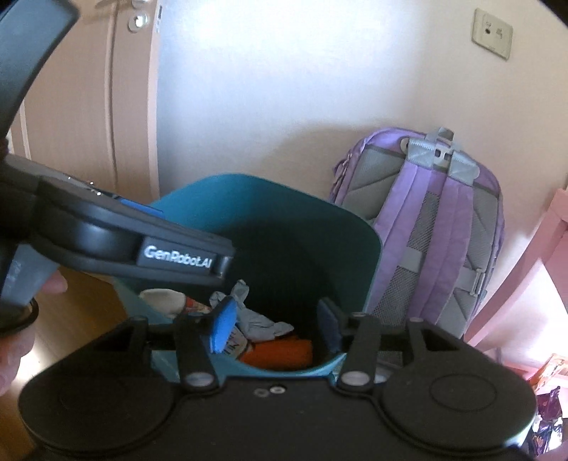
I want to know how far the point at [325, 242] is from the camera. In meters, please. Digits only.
0.329
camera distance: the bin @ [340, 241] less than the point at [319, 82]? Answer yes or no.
Yes.
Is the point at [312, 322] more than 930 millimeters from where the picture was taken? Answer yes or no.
No.
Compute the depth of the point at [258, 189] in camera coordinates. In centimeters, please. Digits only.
33.9
